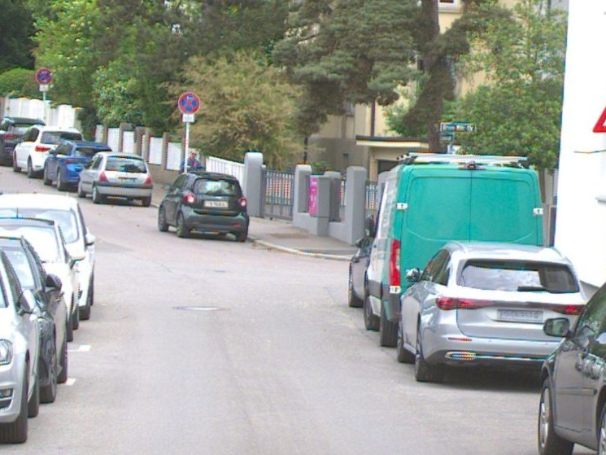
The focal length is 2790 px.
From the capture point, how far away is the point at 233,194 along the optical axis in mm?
65165

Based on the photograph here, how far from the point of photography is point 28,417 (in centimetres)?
1984

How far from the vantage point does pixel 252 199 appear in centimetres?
6523

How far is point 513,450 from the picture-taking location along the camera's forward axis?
21.4 metres

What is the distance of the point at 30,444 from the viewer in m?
20.4

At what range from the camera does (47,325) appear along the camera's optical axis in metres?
21.0

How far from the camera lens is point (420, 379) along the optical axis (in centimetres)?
2955

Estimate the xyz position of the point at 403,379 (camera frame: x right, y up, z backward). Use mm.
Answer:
(1063, -1601, -29535)

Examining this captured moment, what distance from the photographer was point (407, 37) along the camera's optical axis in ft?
207

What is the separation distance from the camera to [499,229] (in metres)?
34.4
